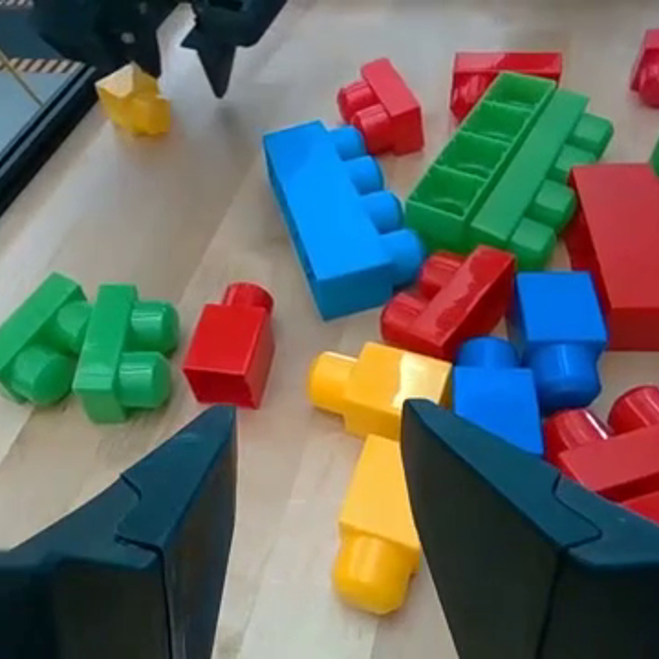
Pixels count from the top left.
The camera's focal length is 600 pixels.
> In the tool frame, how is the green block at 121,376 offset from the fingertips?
Left by 0.076 m, down by 0.056 m, forward by 0.156 m
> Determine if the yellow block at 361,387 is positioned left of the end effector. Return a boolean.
False
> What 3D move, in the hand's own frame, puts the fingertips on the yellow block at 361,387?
Right by 0.030 m, down by 0.049 m, forward by 0.129 m
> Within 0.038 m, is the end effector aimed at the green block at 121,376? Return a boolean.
False
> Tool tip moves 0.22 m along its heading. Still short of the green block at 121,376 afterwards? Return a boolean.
False
